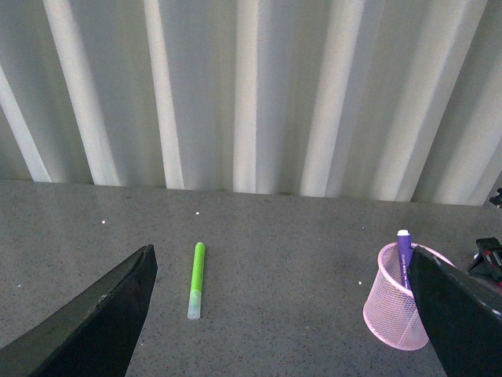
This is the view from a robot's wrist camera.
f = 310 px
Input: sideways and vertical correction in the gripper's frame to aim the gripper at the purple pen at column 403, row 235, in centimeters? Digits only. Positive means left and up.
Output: [-17.6, -16.3]
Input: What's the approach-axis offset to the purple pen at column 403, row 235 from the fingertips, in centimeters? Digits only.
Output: 22.3
